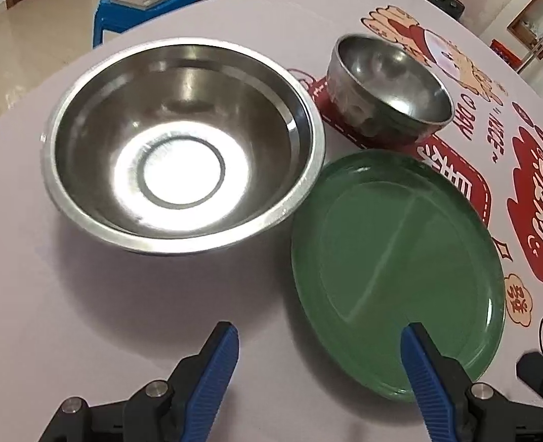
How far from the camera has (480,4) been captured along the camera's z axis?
1.228 meters

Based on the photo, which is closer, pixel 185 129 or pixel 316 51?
pixel 185 129

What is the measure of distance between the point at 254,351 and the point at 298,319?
0.031 meters

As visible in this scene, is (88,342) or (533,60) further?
(533,60)

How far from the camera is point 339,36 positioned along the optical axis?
1.093 feet

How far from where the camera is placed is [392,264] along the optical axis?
0.192 m

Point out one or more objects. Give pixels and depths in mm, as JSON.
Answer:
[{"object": "large steel bowl", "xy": [181, 144], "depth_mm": 203}]

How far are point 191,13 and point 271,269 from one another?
302 millimetres

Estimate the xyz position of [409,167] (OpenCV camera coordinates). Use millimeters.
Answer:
(105, -44, 222)

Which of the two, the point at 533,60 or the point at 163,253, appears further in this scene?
the point at 533,60

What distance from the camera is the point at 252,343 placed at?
15.6 centimetres

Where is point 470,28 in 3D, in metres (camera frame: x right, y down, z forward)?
(1.162, -1.253, 1.370)

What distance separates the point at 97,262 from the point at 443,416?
0.174 meters

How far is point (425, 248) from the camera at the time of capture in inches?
8.05

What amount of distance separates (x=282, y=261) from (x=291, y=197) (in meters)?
0.052

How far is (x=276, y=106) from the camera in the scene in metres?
0.188

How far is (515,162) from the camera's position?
0.327 metres

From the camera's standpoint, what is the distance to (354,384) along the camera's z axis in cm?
15.6
